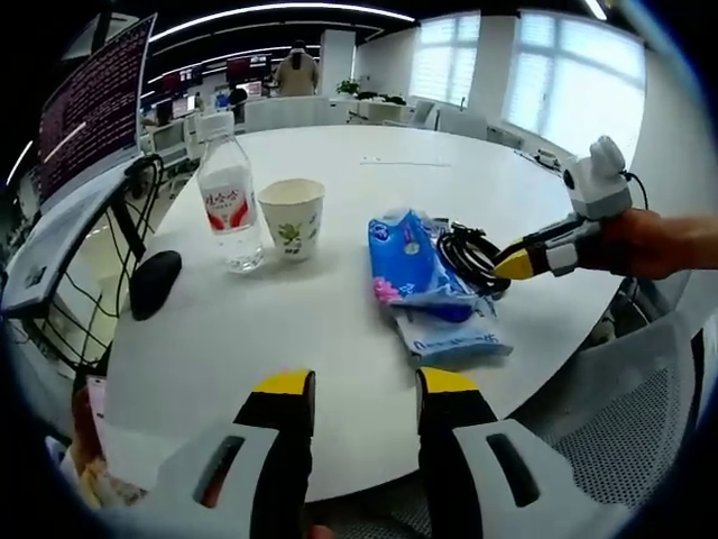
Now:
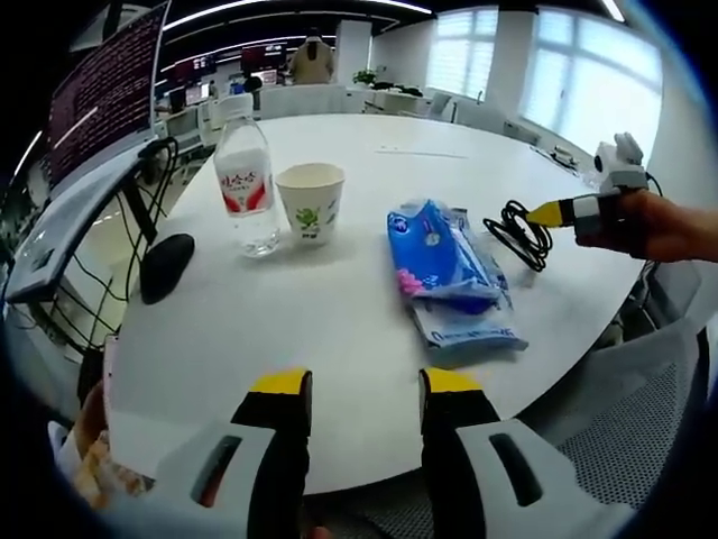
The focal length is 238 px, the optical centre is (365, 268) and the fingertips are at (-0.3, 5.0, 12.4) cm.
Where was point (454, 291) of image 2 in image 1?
[430, 299]
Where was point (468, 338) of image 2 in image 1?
[450, 346]
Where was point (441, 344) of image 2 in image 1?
[423, 353]
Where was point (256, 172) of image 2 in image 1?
[238, 190]
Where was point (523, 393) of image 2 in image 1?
[509, 398]
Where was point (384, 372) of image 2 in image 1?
[372, 380]
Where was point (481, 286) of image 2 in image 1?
[457, 293]
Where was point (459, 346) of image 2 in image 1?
[441, 354]
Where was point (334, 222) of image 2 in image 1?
[316, 237]
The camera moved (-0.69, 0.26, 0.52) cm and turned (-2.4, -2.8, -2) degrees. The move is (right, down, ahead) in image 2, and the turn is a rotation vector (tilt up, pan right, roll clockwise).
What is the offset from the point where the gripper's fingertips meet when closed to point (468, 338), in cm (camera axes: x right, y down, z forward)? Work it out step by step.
Match in image 1: (450, 346)
Lens distortion: small
Without the rotation = (450, 346) rotated by (2.4, 2.8, 2) degrees = (459, 340)
Shift in x = 459 - 468 = -9 px, too small to triangulate
Depth ≈ 17.2 cm
Right of the camera ≈ 8.2 cm
Down from the camera ≈ 5.6 cm
From the fingertips = (right, down, depth) - fingertips = (8.2, 5.6, 17.2) - (-0.3, 5.0, 12.4) = (8.5, 0.6, 4.8) cm
Between the fingers? no
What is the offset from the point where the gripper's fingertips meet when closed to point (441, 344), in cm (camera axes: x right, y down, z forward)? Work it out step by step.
Match in image 1: (423, 353)
Lens distortion: small
Without the rotation = (423, 353) rotated by (2.4, 2.8, 2) degrees = (432, 345)
Shift in x = 432 - 441 = -9 px, too small to triangulate
Depth ≈ 16.8 cm
Right of the camera ≈ 5.8 cm
Down from the camera ≈ 5.8 cm
From the fingertips = (right, down, depth) - fingertips = (5.8, 5.8, 16.8) - (-0.3, 5.0, 12.4) = (6.1, 0.8, 4.4) cm
Between the fingers? no
